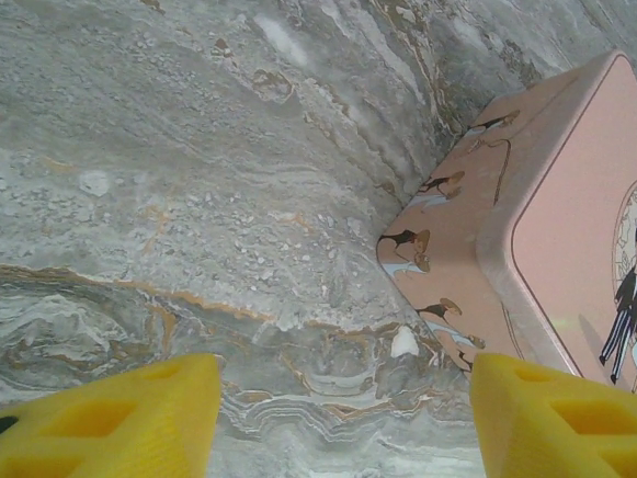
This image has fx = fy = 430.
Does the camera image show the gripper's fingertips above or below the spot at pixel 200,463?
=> above
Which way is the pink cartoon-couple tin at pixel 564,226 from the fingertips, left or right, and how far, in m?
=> right by 0.102 metres
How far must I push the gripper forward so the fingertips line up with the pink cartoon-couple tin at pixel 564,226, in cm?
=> 10.9 centimetres
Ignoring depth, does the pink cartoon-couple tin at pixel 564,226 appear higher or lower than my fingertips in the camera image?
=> higher
